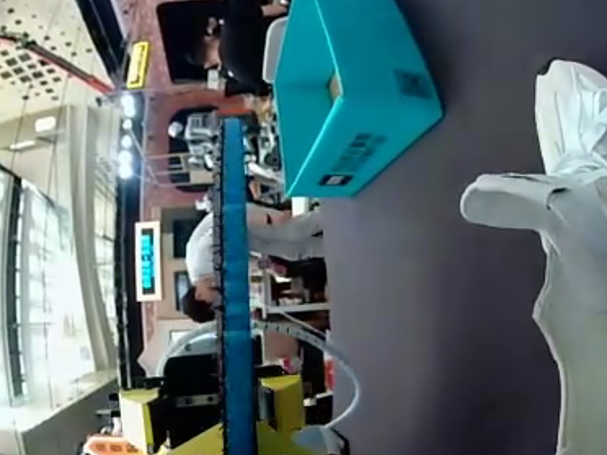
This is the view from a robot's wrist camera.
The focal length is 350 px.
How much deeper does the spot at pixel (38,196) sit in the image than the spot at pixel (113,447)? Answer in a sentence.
The range offset of the spot at pixel (38,196) beyond the spot at pixel (113,447) is 1.43 metres.

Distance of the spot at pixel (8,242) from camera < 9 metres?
Yep

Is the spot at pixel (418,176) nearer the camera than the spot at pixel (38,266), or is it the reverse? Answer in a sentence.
Of the spot at pixel (418,176) and the spot at pixel (38,266), the shallower in depth is the spot at pixel (418,176).

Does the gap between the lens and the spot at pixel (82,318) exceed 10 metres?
Nope

